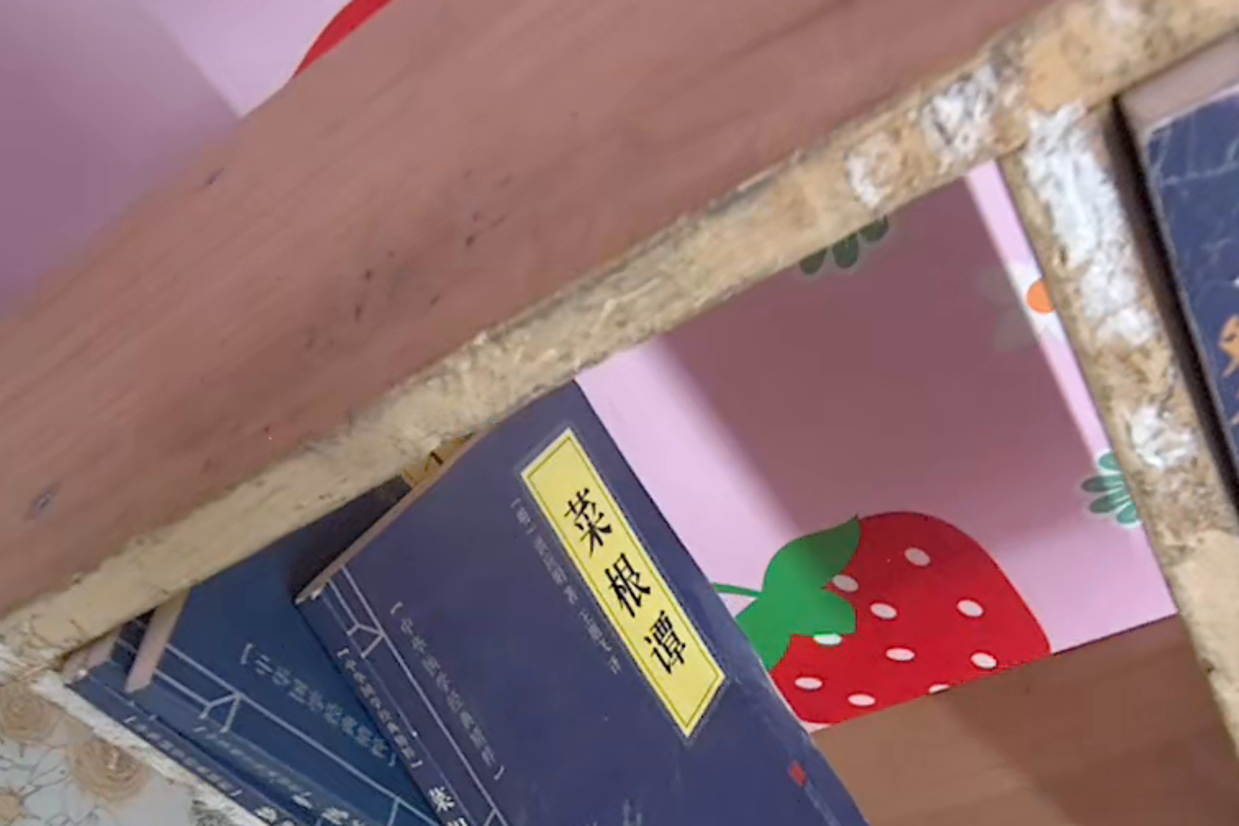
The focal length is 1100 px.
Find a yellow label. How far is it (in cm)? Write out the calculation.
Location: (680, 669)
Endpoints: (543, 450), (706, 710)
Size in the image = sqrt((706 - 543)**2 + (710 - 450)**2) = 307 px
Real size ~ 9.4 cm
Distance = focal length * real size / size in the image = 1100 * 9.4 / 307 = 33.7 cm
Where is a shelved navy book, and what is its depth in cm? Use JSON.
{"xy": [526, 628], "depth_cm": 29.5}
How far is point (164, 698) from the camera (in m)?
0.224
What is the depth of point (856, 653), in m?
0.634
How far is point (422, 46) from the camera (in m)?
0.283
